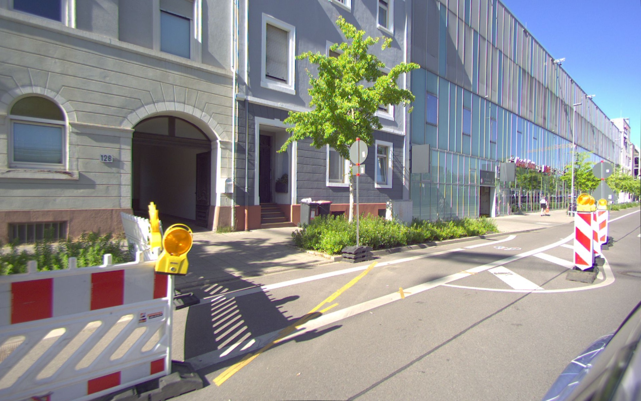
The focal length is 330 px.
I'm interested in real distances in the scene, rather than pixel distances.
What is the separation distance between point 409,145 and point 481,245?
8.42 meters

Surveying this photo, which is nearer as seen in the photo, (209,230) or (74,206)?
(74,206)

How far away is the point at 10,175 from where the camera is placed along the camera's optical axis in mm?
7626

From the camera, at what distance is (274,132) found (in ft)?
45.6

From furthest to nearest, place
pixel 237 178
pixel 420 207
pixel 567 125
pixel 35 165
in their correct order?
pixel 567 125
pixel 420 207
pixel 237 178
pixel 35 165

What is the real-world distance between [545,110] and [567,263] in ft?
117

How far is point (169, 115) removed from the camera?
1061 centimetres

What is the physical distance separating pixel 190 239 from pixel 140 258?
7.66 ft

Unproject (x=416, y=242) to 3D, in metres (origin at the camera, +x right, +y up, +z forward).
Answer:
(3.36, -1.47, 11.11)

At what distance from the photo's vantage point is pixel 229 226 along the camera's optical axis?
11.3 m

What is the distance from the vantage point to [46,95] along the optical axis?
809cm

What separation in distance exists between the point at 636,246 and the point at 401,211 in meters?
7.83

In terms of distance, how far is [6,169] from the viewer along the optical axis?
7593 mm

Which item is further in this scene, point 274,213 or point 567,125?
point 567,125

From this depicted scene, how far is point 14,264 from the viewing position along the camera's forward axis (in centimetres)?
484

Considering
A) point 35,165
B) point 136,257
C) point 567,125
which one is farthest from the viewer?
point 567,125

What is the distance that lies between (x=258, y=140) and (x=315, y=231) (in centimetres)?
604

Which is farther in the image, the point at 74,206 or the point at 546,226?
the point at 546,226

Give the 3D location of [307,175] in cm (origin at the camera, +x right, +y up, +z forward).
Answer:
(-33, 85, 1367)

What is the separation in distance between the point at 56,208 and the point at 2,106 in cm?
245

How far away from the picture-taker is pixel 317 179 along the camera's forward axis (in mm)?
13995

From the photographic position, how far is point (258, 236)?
10.4 metres

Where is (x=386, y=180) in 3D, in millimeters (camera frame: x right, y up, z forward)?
(3741, 817, 17593)
